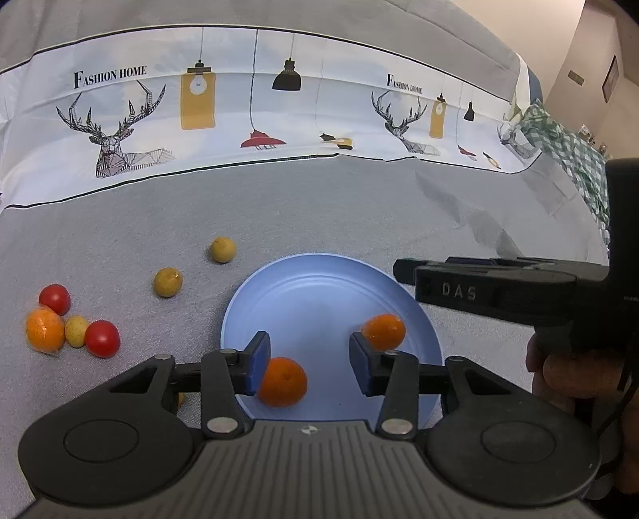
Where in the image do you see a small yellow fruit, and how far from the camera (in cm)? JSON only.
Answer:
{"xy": [76, 330], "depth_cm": 18.5}

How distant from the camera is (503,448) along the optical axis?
45 millimetres

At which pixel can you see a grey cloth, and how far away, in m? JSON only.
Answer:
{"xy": [320, 208], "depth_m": 0.394}

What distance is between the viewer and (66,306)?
20.4 centimetres

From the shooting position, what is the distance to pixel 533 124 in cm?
84.7

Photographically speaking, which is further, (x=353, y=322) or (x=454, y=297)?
(x=353, y=322)

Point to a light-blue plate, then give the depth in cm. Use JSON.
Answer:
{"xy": [320, 280], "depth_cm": 30.3}

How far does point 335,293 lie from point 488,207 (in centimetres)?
47.1

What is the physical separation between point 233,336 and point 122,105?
0.43m

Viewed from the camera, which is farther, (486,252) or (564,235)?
(564,235)

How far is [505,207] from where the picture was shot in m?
0.60

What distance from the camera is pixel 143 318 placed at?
236mm

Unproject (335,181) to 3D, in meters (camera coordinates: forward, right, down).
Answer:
(0.445, 0.036, -0.134)

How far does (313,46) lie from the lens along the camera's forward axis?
45.5 cm

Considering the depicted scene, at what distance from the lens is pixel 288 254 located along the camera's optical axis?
0.33m

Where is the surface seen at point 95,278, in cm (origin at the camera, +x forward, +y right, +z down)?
(24.1, -21.8, 1.1)

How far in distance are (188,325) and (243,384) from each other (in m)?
0.17

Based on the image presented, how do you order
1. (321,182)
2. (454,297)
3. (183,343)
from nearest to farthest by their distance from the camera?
(454,297)
(183,343)
(321,182)

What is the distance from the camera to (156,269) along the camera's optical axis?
27.2 cm

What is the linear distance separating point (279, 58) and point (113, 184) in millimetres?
365

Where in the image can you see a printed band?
[200, 120]
